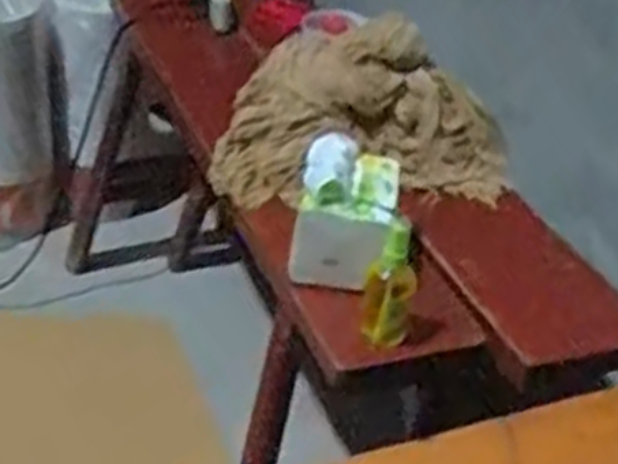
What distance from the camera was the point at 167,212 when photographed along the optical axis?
183.2 centimetres

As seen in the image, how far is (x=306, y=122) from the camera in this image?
3.707 feet

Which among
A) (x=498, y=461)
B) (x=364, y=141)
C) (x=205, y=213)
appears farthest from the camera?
(x=205, y=213)

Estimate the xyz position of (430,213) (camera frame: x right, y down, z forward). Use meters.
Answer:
(0.144, -0.022, 1.192)

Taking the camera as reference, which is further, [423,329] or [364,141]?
[364,141]

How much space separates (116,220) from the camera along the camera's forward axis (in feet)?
5.925

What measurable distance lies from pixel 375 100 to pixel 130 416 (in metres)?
0.445

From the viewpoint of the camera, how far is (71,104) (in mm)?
1712

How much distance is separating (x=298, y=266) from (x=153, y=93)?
30.98 inches

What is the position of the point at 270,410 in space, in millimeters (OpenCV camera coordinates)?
(-39, 182, 1035)

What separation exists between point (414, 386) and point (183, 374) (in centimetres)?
28.0

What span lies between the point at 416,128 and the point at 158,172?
28.74 inches

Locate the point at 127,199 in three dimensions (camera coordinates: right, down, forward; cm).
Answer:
(-31.6, -5.6, 179.5)

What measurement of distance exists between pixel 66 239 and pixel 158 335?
74.6cm

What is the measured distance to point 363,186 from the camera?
0.981 meters

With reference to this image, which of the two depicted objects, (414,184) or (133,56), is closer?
(414,184)

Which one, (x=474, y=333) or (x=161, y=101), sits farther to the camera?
(x=161, y=101)

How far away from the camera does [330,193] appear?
962 millimetres

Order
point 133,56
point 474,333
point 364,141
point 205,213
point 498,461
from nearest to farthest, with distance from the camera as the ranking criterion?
point 498,461 < point 474,333 < point 364,141 < point 133,56 < point 205,213

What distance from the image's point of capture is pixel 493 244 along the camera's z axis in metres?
1.191

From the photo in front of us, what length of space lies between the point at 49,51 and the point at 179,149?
26.6cm

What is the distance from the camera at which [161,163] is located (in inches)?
70.28

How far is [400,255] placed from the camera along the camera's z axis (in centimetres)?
89.2
